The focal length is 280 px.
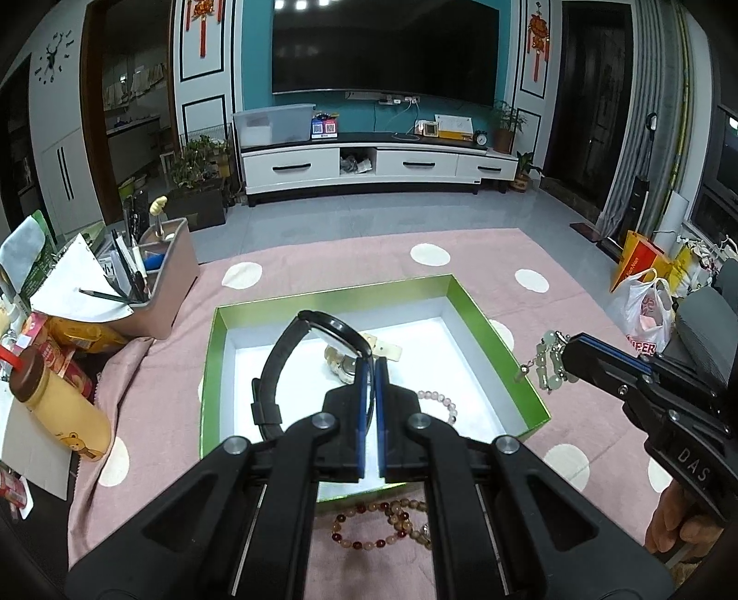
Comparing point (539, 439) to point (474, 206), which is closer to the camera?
point (539, 439)

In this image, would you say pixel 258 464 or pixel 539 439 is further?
pixel 539 439

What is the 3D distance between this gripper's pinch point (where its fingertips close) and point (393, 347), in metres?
0.14

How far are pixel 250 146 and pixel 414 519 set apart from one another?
1.81m

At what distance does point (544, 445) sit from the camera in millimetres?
231

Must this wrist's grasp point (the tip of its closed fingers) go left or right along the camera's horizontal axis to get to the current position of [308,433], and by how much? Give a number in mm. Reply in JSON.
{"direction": "left", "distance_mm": 17}

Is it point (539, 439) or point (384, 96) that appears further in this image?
point (384, 96)

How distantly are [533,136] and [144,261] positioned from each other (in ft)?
9.58

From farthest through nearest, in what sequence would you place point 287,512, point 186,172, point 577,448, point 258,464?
point 186,172 → point 577,448 → point 258,464 → point 287,512

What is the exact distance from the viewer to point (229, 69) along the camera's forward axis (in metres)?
1.25

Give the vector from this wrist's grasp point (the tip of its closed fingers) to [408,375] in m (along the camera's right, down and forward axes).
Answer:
(0.045, 0.057, 0.176)

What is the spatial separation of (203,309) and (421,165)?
5.785ft

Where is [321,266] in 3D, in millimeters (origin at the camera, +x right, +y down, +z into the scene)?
(-77, -42, 455)

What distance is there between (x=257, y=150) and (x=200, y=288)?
1.39 meters

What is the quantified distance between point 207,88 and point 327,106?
0.87 meters

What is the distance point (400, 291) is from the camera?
1.071 feet

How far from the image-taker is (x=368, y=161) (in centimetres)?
177.0

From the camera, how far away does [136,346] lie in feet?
0.91

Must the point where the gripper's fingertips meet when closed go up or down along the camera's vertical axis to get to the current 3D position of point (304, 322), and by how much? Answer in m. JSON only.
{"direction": "up", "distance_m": 0.021}

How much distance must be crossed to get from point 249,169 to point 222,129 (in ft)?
1.50

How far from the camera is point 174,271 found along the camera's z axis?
0.35 metres

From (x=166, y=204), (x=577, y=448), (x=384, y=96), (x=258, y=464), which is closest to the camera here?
(x=258, y=464)

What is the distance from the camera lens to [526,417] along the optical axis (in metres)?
0.21

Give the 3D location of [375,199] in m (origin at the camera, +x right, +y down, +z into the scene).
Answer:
(0.044, -0.611, 1.797)

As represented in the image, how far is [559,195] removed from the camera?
222.1 centimetres

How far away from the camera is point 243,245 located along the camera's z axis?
1.34m

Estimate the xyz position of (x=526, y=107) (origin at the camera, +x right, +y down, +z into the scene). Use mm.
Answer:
(1408, -1651, 1841)
